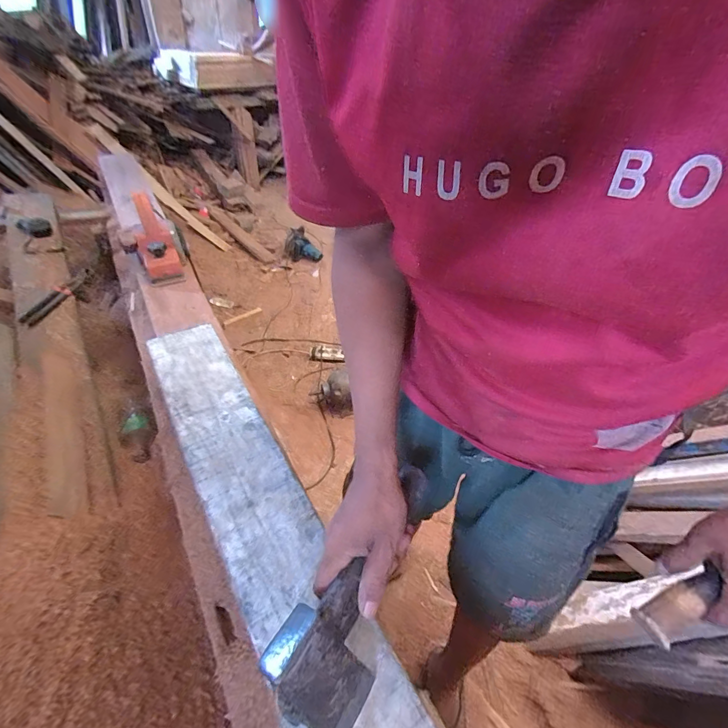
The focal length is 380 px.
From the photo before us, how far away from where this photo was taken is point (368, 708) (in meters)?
0.342

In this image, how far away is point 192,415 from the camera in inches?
22.08

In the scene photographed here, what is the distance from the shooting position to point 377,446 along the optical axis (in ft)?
1.201

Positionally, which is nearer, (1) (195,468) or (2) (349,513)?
(2) (349,513)

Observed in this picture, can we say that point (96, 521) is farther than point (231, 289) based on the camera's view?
No

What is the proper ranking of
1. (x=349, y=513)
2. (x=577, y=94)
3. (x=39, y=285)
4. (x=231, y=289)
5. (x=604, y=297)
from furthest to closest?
(x=231, y=289), (x=39, y=285), (x=349, y=513), (x=604, y=297), (x=577, y=94)

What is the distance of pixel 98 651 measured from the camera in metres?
0.493

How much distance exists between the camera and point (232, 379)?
618 millimetres

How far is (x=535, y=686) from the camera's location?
3.113 ft

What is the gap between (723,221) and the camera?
148 mm

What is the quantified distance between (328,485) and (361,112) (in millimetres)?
1338

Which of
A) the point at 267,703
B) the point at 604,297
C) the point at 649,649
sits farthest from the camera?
the point at 649,649

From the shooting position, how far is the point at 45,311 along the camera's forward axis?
92.8 centimetres

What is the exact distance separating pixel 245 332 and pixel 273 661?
1895 mm

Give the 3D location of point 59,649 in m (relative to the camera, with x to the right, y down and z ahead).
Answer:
(-0.372, 0.349, 0.459)

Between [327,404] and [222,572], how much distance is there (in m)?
1.119

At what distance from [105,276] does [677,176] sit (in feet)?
6.188

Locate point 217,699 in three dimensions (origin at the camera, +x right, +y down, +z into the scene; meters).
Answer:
(-0.225, 0.516, 0.578)

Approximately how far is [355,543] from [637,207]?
0.318 meters

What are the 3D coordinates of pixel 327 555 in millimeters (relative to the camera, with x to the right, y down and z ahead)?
(-34, 178, 348)

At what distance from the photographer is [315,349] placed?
6.256 ft

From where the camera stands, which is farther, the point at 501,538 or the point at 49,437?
the point at 49,437

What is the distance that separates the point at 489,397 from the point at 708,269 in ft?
0.653
